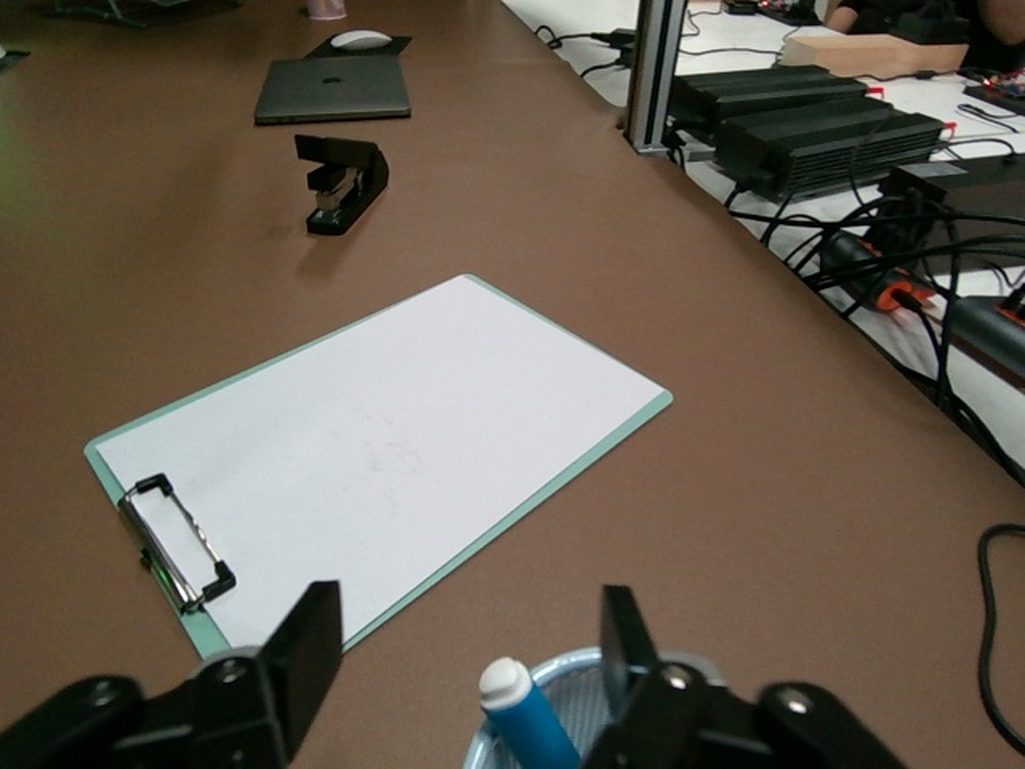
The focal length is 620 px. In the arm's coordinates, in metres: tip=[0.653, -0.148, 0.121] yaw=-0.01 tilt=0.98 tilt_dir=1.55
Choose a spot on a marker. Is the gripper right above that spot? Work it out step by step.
Marker: at (521, 718)
Where the gripper would land: below the picture
Gap right in the picture ≈ 0.012 m
Gap up in the picture ≈ -0.021 m, after correcting for the viewing angle (in raw pixels, the point is above the landing spot)
Picture right, in the arm's axes = (cos(yaw), sin(yaw)) = (cos(-0.01), sin(-0.01)) = (1.000, -0.010)
Picture up, in the arm's axes = (-sin(yaw), cos(yaw)) = (0.010, 1.000)
Move = gap right · picture right + gap up · picture up = 0.012 · (1.000, -0.010) + (-0.021) · (0.010, 1.000) = (0.012, -0.021) m
Goal = tip + move = (0.653, -0.148) + (0.012, -0.021) = (0.665, -0.169) m
Distance to move = √(0.012² + (-0.021)²) = 0.024 m
Lined up (within 0.02 m)? 0.024 ≥ 0.02, so no
